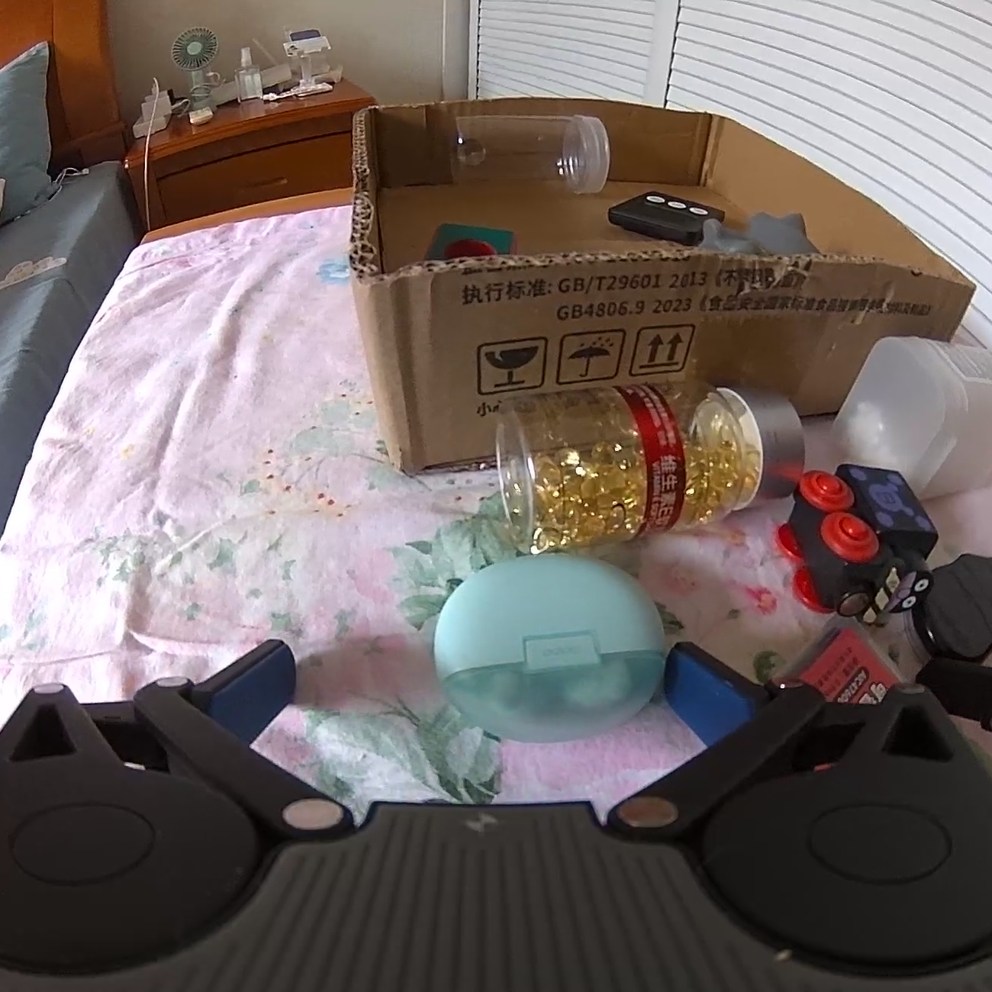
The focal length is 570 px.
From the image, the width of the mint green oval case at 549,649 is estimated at 5.6 centimetres.
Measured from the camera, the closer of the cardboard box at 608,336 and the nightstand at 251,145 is the cardboard box.
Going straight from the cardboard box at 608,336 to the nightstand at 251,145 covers 98.2 centimetres.
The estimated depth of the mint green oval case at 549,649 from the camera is 12.8 centimetres.
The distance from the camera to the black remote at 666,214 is 27.4 centimetres.
